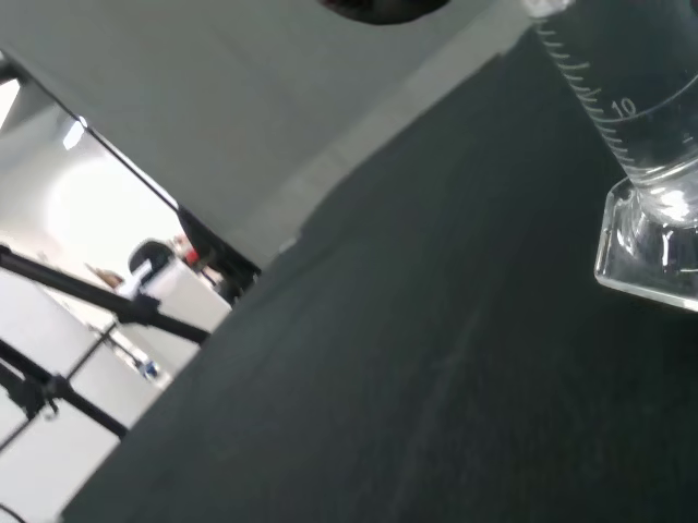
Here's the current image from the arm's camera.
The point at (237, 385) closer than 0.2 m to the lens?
no
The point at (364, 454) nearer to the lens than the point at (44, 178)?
yes
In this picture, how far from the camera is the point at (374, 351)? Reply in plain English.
The point at (374, 351) sits 0.308 m from the camera.
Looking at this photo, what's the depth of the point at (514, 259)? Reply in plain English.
In camera coordinates, the point at (514, 259) has a depth of 0.268 m.
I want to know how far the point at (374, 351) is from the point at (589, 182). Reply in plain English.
The Euclidean distance from the point at (374, 351) to the point at (589, 182) measures 0.119 m.
